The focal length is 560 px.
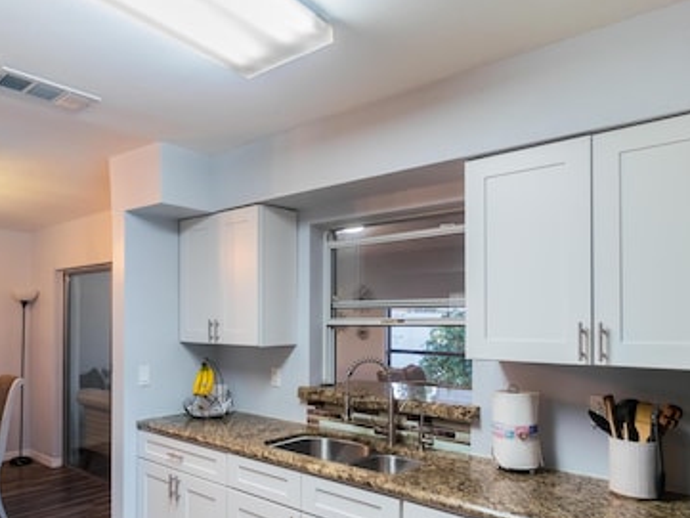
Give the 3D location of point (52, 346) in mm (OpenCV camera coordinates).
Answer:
(-2826, 843, 4971)

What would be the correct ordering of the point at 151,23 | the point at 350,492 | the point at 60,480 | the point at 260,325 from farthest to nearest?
the point at 60,480
the point at 260,325
the point at 350,492
the point at 151,23

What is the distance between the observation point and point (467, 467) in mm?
2270

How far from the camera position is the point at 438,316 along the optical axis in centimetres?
283

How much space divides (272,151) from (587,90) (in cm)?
144

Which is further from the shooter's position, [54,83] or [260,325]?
[260,325]

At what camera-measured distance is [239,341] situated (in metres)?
2.99

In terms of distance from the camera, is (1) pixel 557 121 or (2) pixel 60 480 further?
(2) pixel 60 480

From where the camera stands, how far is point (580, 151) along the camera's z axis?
207cm

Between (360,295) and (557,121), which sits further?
(360,295)

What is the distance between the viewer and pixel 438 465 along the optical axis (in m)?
2.29

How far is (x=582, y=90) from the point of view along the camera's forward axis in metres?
2.11

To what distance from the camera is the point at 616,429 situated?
1.99 meters

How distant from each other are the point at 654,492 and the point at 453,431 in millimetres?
820

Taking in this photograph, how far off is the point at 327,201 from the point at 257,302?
67 centimetres

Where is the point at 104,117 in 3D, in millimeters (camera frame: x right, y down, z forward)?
(-1129, -659, 2525)

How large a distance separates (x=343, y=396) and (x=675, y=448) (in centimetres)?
142

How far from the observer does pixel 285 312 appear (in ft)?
10.1

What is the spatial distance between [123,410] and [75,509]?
1575 mm

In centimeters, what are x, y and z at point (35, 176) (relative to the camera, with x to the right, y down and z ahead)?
(-201, -54, 341)

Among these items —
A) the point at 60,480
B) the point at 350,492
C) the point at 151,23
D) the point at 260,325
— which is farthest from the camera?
the point at 60,480

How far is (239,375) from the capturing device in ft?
11.1

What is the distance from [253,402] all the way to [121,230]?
1.29 m
